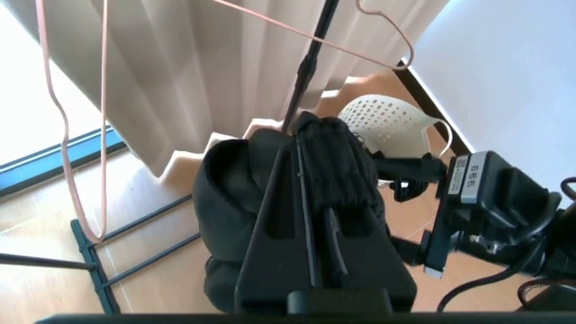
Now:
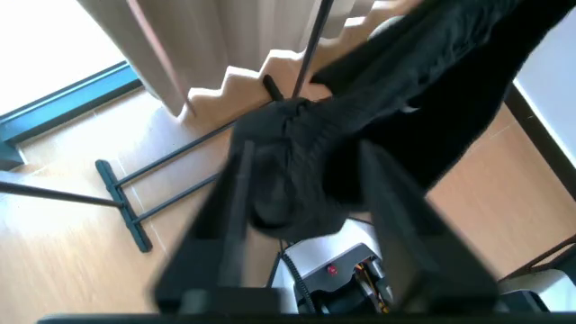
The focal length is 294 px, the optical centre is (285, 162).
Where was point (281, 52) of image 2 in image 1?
[263, 121]
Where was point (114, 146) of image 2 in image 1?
[93, 204]
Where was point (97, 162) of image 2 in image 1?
[73, 222]
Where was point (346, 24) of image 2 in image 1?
[323, 96]
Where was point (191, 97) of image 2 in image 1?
[174, 159]
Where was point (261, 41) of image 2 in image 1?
[244, 111]
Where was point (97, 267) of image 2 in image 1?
out of view
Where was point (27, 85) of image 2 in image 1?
[12, 145]
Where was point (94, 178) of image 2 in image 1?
[68, 238]
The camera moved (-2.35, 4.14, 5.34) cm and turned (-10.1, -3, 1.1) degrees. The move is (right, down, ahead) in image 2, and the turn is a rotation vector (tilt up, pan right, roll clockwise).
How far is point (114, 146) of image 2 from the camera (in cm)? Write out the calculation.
Match in image 1: (93, 204)
Lens distortion: small
Corrected for the turn = (93, 204) rotated by (10.1, 3, -1.1) degrees = (116, 155)
Shift in y = 155 - 146 = 9 px, too small to triangulate
Estimated depth: about 116.4 cm
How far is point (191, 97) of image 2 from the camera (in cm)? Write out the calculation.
Match in image 1: (174, 159)
Lens distortion: small
Corrected for the turn = (174, 159) rotated by (10.1, 3, -1.1) degrees = (189, 109)
Shift in y = 109 - 97 = 12 px
Pixels from centre = 109 - 162 = -53 px
Depth = (focal length * move down - pixels from centre * move ahead) / shift = (294 * 4.14 - (-53) * 5.34) / 12 = (1217.16 - (-283.02)) / 12 = 1500.18 / 12 = 125.0 cm
